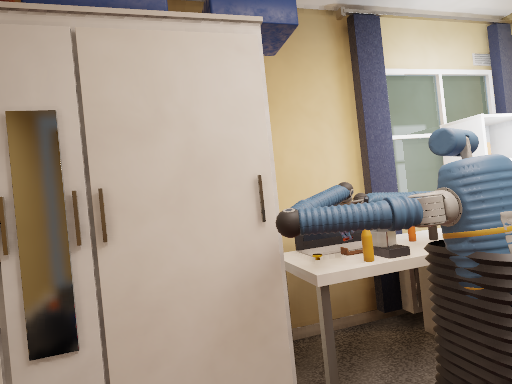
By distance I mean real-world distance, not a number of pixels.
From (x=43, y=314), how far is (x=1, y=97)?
889mm

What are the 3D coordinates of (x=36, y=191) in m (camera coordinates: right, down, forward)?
(-0.889, -0.002, 1.344)

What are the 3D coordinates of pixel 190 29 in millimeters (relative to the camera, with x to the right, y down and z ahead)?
(-313, -776, 1585)

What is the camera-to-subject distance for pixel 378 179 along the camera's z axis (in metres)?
2.776

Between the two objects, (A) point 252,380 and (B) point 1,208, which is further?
(A) point 252,380

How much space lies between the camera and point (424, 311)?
256.1 centimetres

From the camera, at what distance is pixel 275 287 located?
163.2 cm

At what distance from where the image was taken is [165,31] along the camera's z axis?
1527 mm

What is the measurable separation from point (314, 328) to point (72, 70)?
242.1cm

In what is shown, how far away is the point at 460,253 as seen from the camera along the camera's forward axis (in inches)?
49.21

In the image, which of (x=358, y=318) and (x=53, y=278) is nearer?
(x=53, y=278)

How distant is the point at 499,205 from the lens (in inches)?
46.66

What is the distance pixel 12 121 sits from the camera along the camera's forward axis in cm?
132.9

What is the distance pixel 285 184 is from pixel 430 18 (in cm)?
202.5

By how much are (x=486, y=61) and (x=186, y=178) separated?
11.259 ft

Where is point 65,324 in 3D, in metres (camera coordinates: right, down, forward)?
(-0.779, 0.542, 1.356)

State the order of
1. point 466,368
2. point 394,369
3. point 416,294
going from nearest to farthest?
point 466,368 < point 394,369 < point 416,294

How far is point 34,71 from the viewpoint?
137.1cm

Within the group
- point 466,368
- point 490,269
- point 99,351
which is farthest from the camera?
point 99,351

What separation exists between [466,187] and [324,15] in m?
2.202

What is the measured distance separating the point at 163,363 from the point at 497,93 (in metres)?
3.753

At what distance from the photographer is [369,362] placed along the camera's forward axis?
2.204 metres
